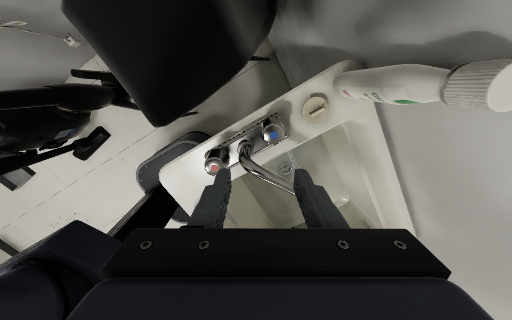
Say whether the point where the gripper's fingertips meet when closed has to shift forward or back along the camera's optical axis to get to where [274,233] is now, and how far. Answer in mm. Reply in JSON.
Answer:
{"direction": "back", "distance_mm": 91}

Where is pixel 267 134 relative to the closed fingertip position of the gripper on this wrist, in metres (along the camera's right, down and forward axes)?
(0.012, -0.055, 0.114)

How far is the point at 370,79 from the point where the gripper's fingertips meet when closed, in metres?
0.171

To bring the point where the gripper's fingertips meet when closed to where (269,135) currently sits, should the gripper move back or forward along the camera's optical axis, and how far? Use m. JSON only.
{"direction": "forward", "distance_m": 0.114}

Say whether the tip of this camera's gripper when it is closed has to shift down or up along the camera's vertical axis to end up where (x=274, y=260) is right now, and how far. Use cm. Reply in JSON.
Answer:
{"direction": "down", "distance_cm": 1.7}

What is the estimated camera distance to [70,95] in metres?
0.714

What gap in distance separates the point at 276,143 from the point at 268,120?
4.0cm

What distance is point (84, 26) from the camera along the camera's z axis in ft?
1.934

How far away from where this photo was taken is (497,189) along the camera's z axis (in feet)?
0.655

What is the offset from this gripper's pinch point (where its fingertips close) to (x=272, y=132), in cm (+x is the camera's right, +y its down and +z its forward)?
(1.9, -5.7, 11.0)

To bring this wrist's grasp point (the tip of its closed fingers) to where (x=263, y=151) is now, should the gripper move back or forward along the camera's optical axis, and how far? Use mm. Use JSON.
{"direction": "forward", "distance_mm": 198}

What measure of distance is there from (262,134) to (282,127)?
32 millimetres

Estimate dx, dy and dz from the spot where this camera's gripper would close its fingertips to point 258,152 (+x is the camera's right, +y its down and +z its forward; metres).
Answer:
(-0.001, -0.030, 0.173)

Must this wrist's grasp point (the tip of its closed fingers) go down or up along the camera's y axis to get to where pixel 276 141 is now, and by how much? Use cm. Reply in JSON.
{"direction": "up", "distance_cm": 4.5}

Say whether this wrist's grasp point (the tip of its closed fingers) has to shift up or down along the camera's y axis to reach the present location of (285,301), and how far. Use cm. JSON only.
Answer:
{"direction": "down", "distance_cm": 2.1}

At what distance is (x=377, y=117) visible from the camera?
0.336 m

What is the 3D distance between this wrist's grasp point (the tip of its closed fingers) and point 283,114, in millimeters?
202

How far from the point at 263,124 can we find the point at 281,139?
3.8 centimetres

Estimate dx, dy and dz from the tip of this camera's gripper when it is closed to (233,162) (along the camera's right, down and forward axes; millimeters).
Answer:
(-47, -12, 179)

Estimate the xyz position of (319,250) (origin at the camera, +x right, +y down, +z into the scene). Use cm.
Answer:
(2.2, 3.2, 6.5)
